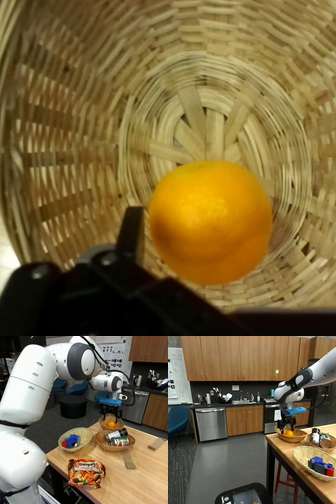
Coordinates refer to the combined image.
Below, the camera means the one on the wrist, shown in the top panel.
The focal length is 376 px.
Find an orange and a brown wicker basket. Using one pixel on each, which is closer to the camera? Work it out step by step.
Orange: pixel (210, 223), depth ≈ 15.0 cm
Brown wicker basket: pixel (70, 98), depth ≈ 17.4 cm
Depths: 15.0 < 17.4
Answer: orange
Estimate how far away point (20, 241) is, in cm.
15.7
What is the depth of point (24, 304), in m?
0.092
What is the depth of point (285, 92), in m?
0.183
